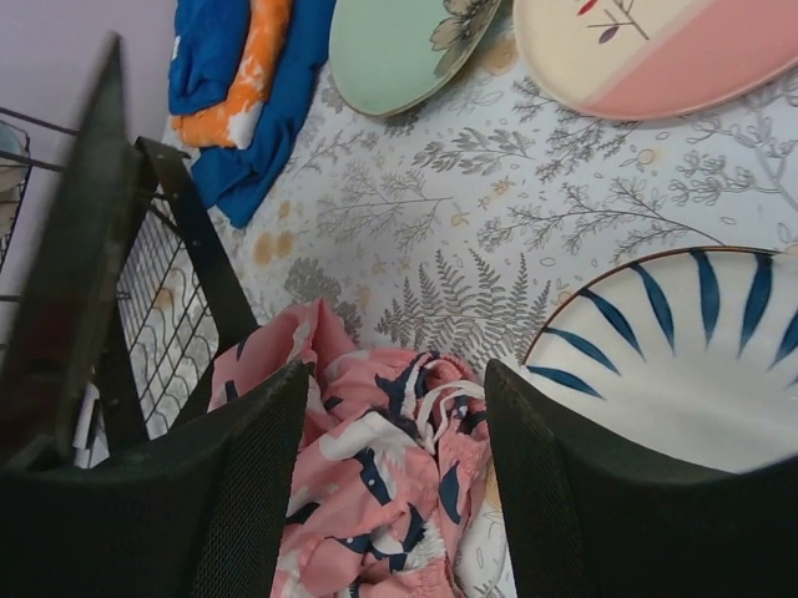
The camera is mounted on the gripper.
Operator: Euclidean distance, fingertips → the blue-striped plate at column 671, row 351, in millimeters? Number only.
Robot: 178
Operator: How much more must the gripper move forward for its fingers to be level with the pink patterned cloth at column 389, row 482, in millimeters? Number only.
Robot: 36
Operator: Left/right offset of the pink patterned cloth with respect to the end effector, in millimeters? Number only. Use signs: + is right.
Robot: -5
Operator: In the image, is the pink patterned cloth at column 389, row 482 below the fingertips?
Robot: yes
